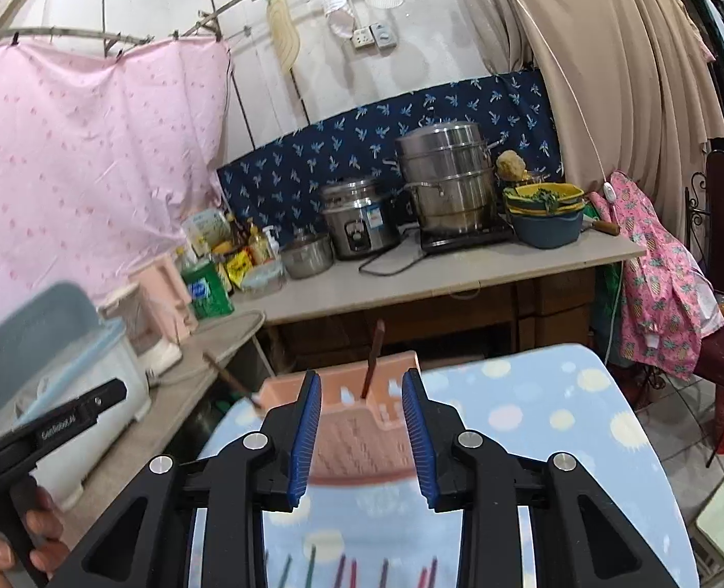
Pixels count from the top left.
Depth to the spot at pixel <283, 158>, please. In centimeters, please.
121.9 cm.
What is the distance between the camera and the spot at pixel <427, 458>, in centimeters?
7.5 cm.
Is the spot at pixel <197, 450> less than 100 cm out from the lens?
Yes.
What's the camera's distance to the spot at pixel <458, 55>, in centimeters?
101.1 cm.
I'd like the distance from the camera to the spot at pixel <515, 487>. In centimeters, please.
5.9 cm.
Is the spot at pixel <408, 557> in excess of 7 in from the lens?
Yes.
